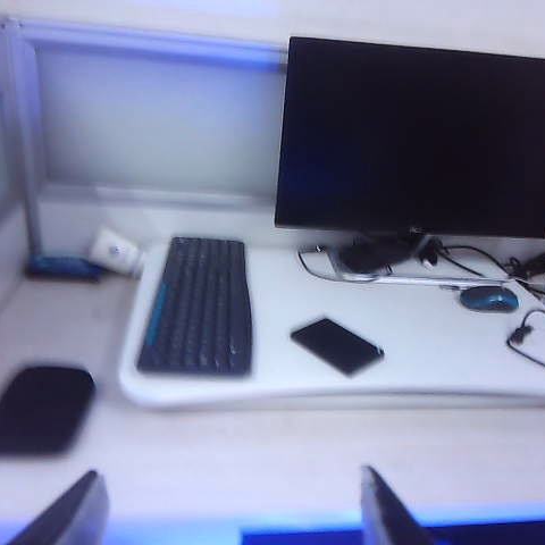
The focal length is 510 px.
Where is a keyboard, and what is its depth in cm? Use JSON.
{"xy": [198, 304], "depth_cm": 78.1}
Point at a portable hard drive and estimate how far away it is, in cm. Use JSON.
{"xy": [336, 346], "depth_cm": 73.7}
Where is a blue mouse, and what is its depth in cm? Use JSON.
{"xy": [489, 298], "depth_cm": 89.3}
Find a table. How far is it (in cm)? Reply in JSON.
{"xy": [281, 478], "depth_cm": 59.8}
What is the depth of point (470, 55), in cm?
84.8
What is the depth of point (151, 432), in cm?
63.9
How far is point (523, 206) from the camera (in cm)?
98.0
